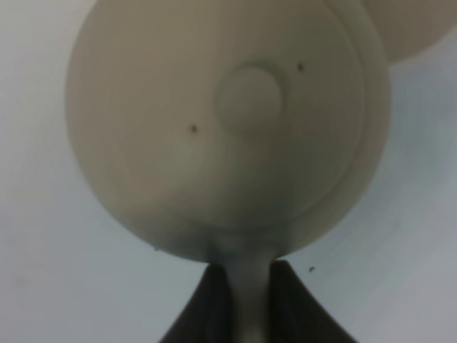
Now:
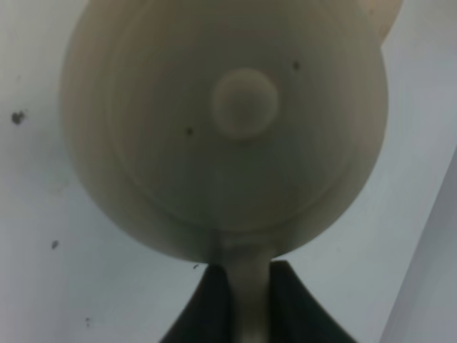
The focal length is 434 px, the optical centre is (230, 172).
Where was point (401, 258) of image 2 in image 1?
out of view
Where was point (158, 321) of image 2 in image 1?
hidden
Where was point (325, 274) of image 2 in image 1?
out of view
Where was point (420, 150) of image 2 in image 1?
out of view
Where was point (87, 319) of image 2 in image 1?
hidden
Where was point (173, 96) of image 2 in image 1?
[220, 70]
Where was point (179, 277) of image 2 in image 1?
hidden
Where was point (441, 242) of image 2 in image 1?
out of view
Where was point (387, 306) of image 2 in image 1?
out of view
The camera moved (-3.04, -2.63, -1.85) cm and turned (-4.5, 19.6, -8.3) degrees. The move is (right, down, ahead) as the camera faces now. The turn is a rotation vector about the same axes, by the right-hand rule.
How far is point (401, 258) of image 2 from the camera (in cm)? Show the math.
Match in image 1: out of view, so can't triangulate
Depth by eye ≈ 46.7 cm
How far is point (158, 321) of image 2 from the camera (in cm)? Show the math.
Match in image 1: hidden, so can't triangulate
Depth by eye ≈ 29.2 cm
